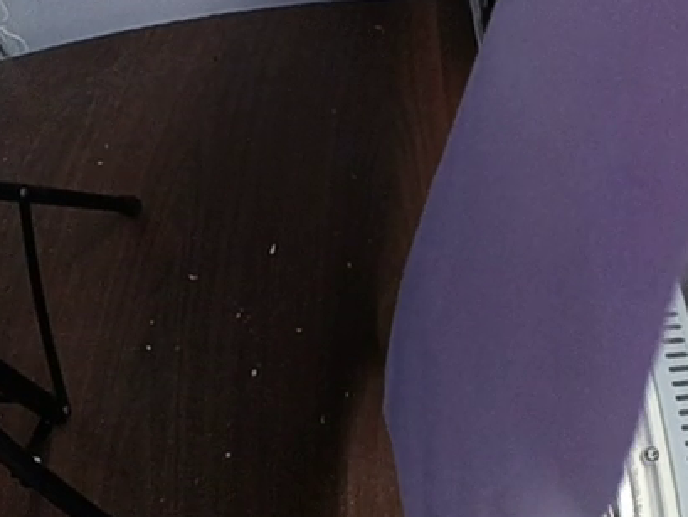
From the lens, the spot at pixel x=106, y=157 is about 0.55 m away.
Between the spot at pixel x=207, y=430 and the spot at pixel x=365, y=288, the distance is 0.15 m.
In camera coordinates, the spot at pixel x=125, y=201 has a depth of 0.47 m.
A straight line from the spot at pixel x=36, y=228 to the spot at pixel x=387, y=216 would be 0.35 m long.
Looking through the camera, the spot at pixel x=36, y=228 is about 0.51 m away.
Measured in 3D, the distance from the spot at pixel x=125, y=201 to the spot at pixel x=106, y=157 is 0.11 m.
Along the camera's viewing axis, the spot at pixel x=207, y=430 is 0.37 m out.
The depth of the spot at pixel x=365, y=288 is 0.42 m.
